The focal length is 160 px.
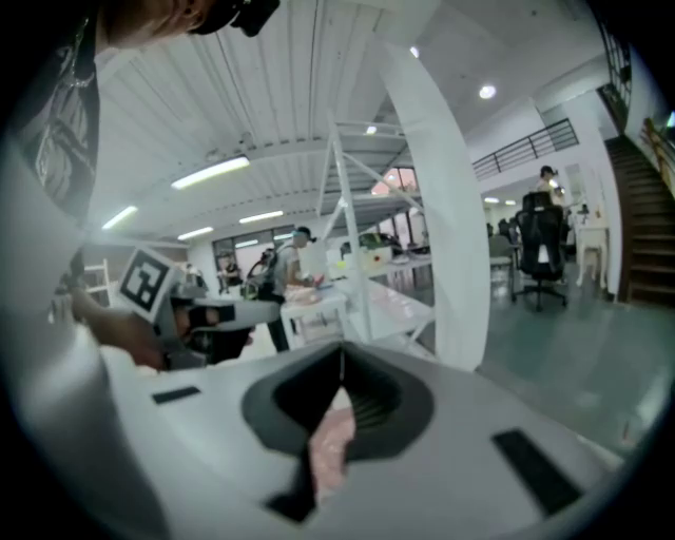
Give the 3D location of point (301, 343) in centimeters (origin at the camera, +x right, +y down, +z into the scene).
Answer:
(-58.8, 110.1, 203.8)

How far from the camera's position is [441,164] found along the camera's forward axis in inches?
24.75

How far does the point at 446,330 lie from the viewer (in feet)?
2.57

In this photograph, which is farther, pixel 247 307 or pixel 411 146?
pixel 411 146

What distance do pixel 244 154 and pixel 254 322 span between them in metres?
2.26

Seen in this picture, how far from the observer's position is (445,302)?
776mm

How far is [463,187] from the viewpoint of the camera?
641 mm

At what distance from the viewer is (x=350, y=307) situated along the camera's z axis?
1.46 m

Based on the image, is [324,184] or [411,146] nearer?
[411,146]

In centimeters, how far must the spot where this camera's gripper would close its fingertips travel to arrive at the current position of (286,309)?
131.7

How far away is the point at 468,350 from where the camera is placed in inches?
27.90

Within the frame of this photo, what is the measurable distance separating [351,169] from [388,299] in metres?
1.25

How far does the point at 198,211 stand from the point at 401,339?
5057 mm

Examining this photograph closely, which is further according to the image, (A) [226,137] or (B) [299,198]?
(B) [299,198]

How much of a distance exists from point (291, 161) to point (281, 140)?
62.0 centimetres

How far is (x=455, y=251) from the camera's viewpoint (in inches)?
26.67

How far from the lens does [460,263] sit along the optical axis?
676mm

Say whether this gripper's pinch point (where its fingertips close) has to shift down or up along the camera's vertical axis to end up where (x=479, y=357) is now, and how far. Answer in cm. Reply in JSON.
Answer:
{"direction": "down", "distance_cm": 53.0}

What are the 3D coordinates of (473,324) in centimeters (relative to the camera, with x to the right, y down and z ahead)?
(71.6, 33.0, 69.9)

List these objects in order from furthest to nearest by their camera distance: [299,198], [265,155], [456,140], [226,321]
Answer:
[299,198] → [265,155] → [456,140] → [226,321]

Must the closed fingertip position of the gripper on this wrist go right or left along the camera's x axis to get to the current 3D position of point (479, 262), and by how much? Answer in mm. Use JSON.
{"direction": "right", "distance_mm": 717}

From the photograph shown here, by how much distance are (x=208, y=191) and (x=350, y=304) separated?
138.11 inches

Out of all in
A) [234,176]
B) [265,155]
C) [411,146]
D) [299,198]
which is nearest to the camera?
[411,146]

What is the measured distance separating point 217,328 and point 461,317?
37.65 inches

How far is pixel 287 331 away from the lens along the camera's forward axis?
1248 millimetres

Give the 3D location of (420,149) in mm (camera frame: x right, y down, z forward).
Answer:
(427, -640, 713)

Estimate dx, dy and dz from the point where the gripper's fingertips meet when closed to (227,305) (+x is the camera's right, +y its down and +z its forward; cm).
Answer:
(-11.9, -0.9, 4.1)
